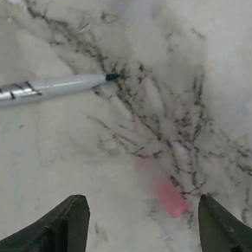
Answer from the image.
what is distance of the pale pink cap at [166, 191] to the camera
Answer in a sentence.
Answer: It's 7.9 in away.
I'm trying to tell which is farther from the camera, the surface at [235, 221] or the surface at [43, 45]. Answer in a sentence.
Answer: The surface at [43, 45] is deeper.
Between the surface at [52, 249] and the surface at [84, 111], how much farther out is the latter? Tell me briefly.
Answer: 3.5 in farther.
